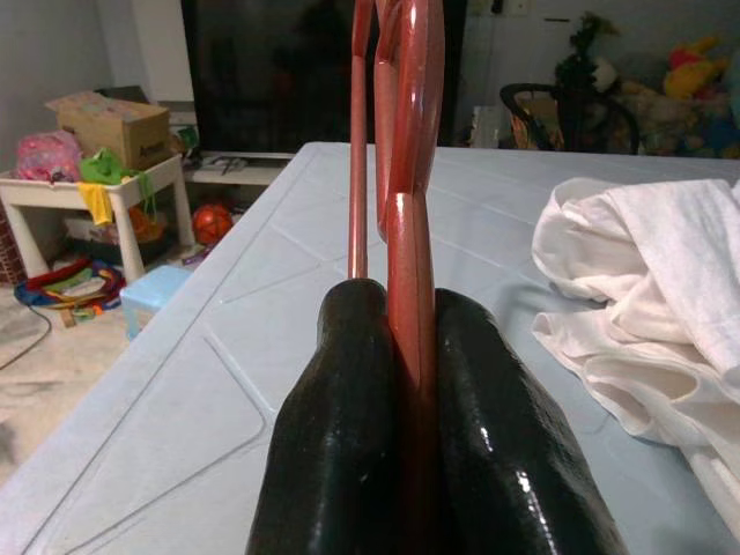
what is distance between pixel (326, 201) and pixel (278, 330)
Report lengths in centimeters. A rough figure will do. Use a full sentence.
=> The distance separating pixel (326, 201) and pixel (278, 330) is roughly 26 cm.
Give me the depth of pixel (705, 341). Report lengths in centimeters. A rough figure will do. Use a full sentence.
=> In camera coordinates, pixel (705, 341) has a depth of 22 cm.
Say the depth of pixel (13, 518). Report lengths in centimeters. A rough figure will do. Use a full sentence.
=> The camera sees pixel (13, 518) at a depth of 17 cm.
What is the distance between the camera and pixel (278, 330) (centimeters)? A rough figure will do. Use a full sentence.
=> Pixel (278, 330) is at a depth of 30 cm.
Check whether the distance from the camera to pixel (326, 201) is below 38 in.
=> Yep
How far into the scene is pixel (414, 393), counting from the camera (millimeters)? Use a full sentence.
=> Pixel (414, 393) is at a depth of 69 mm.
